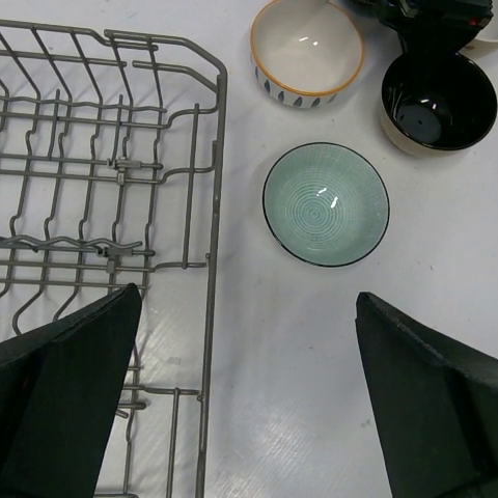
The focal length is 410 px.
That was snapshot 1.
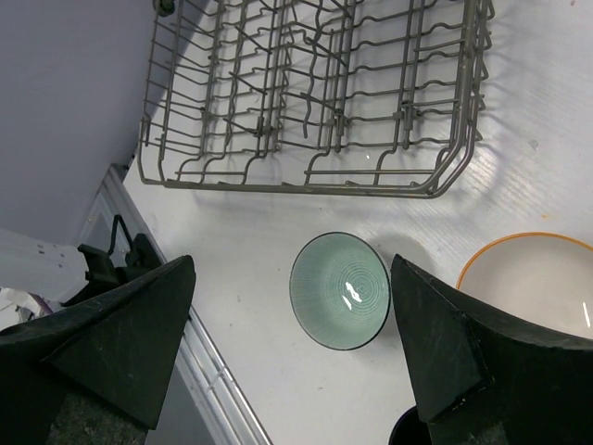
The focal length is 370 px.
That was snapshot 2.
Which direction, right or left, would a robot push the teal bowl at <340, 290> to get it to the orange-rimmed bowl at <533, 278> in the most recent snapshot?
right

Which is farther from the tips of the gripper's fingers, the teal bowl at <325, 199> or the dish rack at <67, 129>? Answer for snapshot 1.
dish rack

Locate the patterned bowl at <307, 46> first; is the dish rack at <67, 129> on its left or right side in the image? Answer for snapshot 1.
left

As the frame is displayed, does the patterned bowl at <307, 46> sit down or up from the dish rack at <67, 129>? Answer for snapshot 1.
up

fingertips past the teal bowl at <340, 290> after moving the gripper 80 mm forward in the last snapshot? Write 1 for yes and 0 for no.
0

